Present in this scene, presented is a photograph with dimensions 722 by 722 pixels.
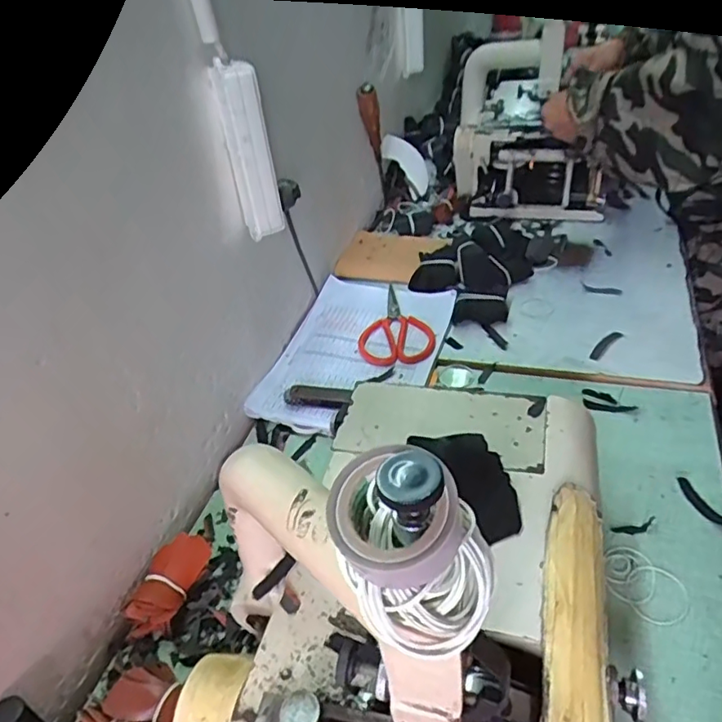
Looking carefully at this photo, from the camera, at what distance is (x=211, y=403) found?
2.140 feet

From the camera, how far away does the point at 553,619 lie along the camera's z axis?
14.32 inches

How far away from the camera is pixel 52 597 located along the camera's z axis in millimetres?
473

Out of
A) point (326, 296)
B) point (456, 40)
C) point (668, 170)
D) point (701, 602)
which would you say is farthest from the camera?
point (456, 40)

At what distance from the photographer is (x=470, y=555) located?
0.22 metres

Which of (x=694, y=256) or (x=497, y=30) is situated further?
(x=497, y=30)

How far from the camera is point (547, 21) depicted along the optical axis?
0.91 metres

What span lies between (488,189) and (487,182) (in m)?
0.01

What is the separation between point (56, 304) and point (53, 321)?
0.53 inches

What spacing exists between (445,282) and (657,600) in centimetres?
52.5

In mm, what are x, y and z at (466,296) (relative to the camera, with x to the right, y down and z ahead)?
(149, -91, 807)

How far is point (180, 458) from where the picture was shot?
606mm

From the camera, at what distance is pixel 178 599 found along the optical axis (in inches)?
21.04

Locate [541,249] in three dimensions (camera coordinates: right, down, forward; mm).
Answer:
(293, -181, 925)

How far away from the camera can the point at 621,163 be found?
777 millimetres

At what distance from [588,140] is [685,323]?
29.7cm

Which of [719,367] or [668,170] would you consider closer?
[668,170]

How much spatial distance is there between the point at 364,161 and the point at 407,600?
2.992ft

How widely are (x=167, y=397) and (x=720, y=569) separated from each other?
0.55m

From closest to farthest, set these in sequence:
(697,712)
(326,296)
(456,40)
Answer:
(697,712) → (326,296) → (456,40)

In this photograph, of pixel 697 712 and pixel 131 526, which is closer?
pixel 697 712

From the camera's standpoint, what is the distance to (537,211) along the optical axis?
100.1 cm

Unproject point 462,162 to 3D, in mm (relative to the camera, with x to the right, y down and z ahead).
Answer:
(185, -361, 1038)
